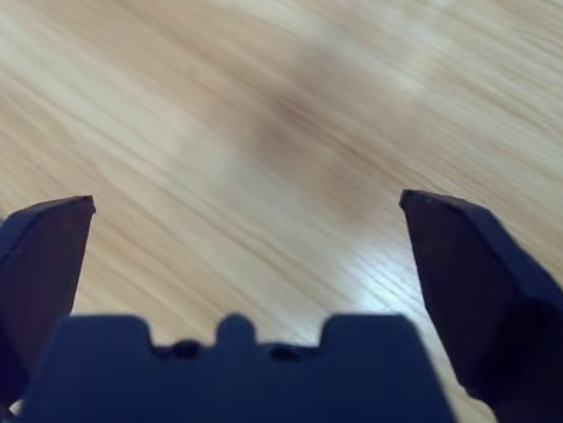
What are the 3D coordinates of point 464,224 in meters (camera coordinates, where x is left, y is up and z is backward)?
(-0.040, -0.003, -0.095)

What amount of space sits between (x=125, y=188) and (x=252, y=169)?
3.40 inches

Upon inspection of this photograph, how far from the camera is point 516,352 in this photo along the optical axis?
8.2 centimetres

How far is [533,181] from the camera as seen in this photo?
0.241m

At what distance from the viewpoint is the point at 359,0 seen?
0.251 metres

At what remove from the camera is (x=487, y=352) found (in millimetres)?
86

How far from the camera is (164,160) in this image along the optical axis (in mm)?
263

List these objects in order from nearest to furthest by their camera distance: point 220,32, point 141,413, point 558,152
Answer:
point 141,413, point 558,152, point 220,32

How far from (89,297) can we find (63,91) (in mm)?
143

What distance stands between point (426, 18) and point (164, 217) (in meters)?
0.195

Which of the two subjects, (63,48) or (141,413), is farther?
(63,48)

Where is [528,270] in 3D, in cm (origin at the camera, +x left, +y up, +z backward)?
(-4.6, -1.1, -8.2)

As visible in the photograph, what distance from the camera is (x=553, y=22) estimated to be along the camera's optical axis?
240 millimetres

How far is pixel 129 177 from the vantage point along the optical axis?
0.871ft

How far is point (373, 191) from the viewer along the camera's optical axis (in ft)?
0.819

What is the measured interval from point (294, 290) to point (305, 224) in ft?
0.133

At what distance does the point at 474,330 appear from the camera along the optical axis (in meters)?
0.090

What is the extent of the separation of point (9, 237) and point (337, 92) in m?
0.208

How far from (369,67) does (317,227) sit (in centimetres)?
9.8

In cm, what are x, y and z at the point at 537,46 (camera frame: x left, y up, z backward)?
(-13.8, 8.9, -24.1)

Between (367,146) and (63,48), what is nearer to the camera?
(367,146)

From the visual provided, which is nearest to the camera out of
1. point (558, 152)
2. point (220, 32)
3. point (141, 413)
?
point (141, 413)

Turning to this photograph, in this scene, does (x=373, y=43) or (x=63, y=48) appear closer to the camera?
(x=373, y=43)
